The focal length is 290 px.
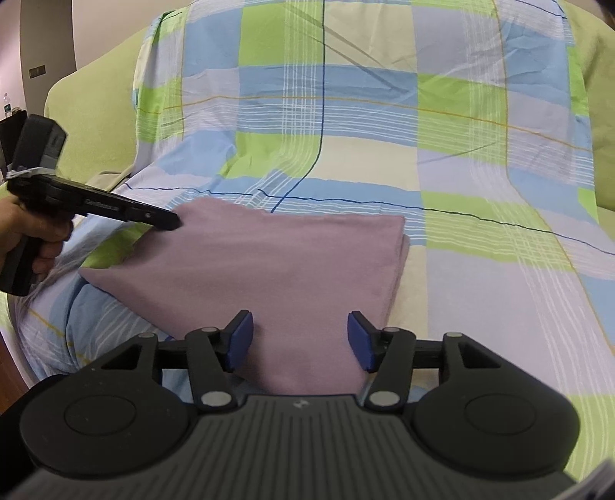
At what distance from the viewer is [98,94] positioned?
63.7 cm

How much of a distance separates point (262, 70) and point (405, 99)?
0.279m

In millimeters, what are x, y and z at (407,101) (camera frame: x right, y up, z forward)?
(182, 272, 435)

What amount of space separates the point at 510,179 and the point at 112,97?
1.015 metres

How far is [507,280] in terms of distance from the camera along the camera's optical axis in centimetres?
19.5

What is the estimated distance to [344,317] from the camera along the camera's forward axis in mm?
175

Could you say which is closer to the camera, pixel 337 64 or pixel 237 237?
pixel 237 237

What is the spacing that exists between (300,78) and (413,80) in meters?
0.209

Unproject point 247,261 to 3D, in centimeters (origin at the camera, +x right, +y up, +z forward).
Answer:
(-4.6, -0.5, 23.0)

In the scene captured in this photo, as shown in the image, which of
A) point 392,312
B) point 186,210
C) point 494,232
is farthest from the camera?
point 186,210

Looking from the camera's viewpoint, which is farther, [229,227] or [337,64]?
[337,64]

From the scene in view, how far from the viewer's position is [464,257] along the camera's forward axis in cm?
22.5

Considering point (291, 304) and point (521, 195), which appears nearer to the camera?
point (291, 304)

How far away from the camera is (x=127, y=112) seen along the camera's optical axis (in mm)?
629

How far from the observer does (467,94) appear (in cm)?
38.7

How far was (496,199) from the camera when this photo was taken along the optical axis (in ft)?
1.051

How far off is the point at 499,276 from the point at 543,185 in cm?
31.5

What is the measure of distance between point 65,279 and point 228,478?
1.040 feet

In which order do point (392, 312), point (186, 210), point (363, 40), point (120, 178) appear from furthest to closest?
point (120, 178), point (363, 40), point (186, 210), point (392, 312)

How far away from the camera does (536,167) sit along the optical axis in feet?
1.211

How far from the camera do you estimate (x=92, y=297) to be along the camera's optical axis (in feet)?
0.676

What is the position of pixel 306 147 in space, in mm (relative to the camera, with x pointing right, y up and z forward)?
(3, 197, 498)

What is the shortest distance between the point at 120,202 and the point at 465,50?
562 mm
